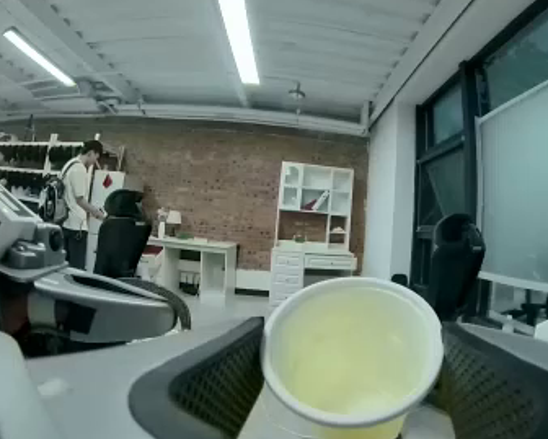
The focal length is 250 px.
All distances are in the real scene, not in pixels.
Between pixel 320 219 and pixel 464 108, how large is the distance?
2.17 metres

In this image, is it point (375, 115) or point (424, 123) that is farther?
point (375, 115)

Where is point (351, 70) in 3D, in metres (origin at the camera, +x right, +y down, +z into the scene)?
(0.754, -1.612, 2.304)

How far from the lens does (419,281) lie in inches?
84.72

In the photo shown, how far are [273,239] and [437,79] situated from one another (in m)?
2.69

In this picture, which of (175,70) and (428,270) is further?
(175,70)

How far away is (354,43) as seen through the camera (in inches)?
73.77

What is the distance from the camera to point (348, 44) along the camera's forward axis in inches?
75.38

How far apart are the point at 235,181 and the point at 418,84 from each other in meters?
2.50

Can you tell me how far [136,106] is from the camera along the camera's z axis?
321.4 centimetres

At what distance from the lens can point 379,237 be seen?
2628 millimetres

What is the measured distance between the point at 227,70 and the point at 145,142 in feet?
5.31

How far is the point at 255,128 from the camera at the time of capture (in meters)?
3.35

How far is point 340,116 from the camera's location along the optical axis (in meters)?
3.27

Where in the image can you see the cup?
[348,350]

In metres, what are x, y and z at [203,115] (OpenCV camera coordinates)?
(-0.958, -1.313, 3.127)

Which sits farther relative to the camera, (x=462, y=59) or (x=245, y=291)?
(x=245, y=291)

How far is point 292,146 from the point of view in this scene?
332.6cm
